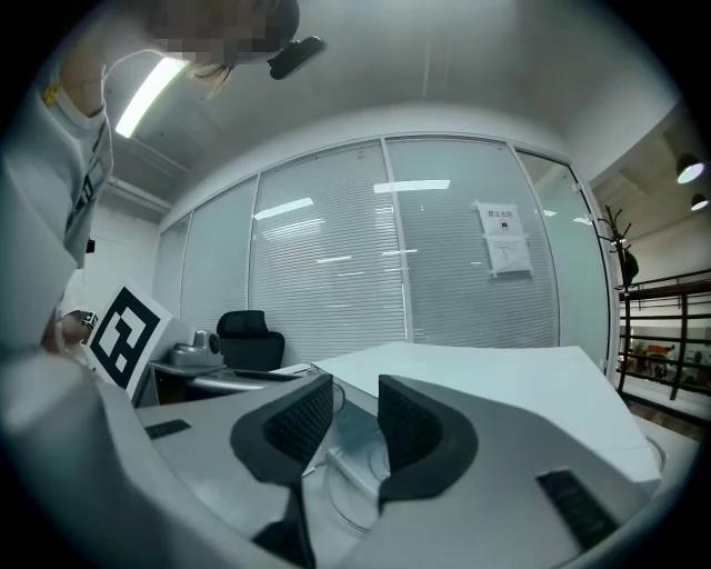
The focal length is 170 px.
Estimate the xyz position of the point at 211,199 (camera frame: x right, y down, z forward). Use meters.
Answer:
(-1.538, -1.008, 1.337)

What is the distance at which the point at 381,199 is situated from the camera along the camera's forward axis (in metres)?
1.01

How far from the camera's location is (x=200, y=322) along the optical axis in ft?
3.88

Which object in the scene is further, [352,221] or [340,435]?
[352,221]

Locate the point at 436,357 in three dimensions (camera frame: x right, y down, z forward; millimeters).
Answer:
(154, 122, 294)

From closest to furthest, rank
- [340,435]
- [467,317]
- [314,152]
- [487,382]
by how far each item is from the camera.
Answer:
[487,382], [340,435], [467,317], [314,152]

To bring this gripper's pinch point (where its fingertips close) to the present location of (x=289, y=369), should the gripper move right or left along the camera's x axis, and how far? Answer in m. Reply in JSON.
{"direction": "left", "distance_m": 0.118}

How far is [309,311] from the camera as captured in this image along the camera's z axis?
1.02 m

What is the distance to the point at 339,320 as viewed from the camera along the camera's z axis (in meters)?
0.98

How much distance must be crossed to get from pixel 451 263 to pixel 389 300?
43.1 cm

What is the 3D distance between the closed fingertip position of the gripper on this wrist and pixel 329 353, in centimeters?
93.1

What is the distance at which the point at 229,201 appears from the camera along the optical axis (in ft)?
4.14

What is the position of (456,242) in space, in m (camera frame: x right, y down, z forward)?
(0.606, -0.307, 0.908)

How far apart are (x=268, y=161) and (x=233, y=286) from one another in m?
1.16

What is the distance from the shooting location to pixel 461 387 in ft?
0.53

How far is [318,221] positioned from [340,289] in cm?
49.3

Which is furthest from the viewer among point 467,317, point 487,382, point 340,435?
point 467,317

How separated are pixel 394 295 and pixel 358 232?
44.5 cm

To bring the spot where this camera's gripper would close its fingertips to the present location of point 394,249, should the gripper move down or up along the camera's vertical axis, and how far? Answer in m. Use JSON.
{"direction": "up", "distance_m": 0.316}

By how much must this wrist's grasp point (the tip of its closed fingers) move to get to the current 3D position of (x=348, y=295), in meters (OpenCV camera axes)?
(-0.036, -0.044, 0.884)

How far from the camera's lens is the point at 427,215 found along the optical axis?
955 millimetres

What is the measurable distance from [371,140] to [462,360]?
1548mm

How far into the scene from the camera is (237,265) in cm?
114.7

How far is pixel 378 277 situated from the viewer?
971 millimetres

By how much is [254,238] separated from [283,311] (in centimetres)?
63.4

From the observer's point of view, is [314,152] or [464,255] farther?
[314,152]
